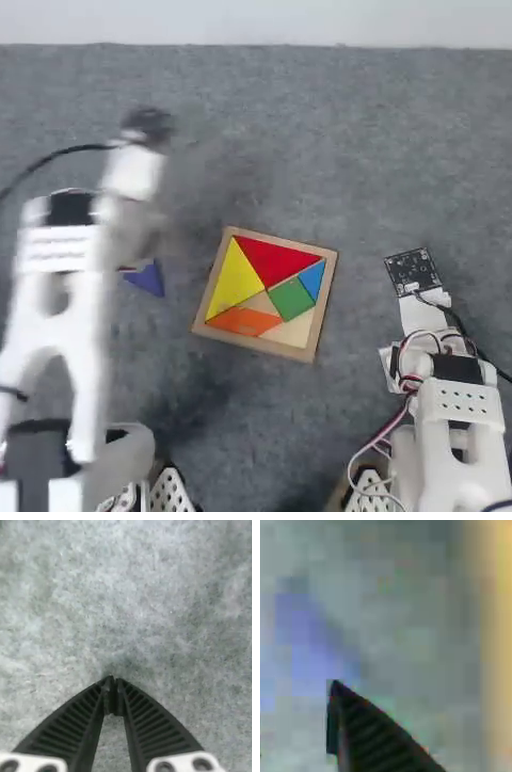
[request] Depth of the surface at (x=350, y=533) from the viewer (meters)? Roughly is fine.
[reply] 0.19
[request] Is the surface at (x=384, y=715) in front of the blue triangle at pixel (x=303, y=640), as seen from the camera?
[reply] Yes
[request] What's the depth to the surface at (x=300, y=765) (meters)? Roughly is fine.
[reply] 0.20
[request] From this vantage point, how far off is the surface at (x=428, y=654) (meters)? Roughly is fine.
[reply] 0.19
[request] depth of the surface at (x=468, y=532)
Report lengths in meters. Roughly is fine.
[reply] 0.19
[request] Work out how far the surface at (x=369, y=694) is from the camera's viewpoint. Report lengths in meters. Roughly is fine.
[reply] 0.19
[request] What distance is the surface at (x=410, y=563) from the camera at (meters)? Roughly is fine.
[reply] 0.19
